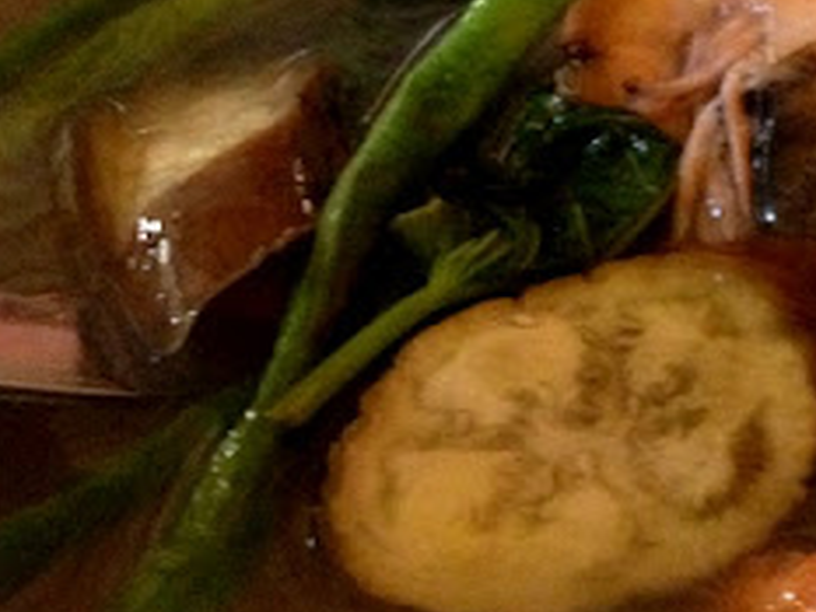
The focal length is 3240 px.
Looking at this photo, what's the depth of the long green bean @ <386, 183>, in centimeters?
31.7
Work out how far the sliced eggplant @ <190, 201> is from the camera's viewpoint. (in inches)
12.4
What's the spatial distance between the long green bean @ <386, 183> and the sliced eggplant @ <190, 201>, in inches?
0.8
